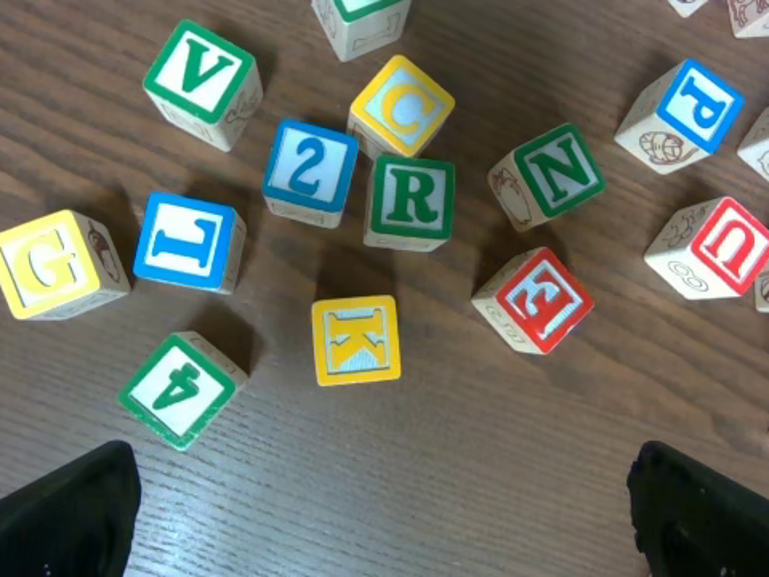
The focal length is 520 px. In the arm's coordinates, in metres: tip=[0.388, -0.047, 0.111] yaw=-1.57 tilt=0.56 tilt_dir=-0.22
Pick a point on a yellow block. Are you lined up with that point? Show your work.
Yellow block: pixel (356, 350)
Where the gripper would land: (336, 397)
Error right in the picture ≈ 0.005 m
Error up in the picture ≈ 0.021 m
Picture right, in the arm's axes = (cos(yaw), sin(yaw)) = (cos(-1.57), sin(-1.57)) = (0.001, -1.000)
Picture up, in the arm's axes = (-sin(yaw), cos(yaw)) = (1.000, 0.001)
Move = error right · picture right + error up · picture up = 0.005 · (0.001, -1.000) + 0.021 · (1.000, 0.001) = (0.021, -0.005) m
New position = tip + move = (0.388, -0.047) + (0.021, -0.005) = (0.409, -0.052) m
Length of the move = √(0.021² + (-0.005)²) = 0.022 m
Lined up (within 0.02 m)? 0.022 ≥ 0.02, so no
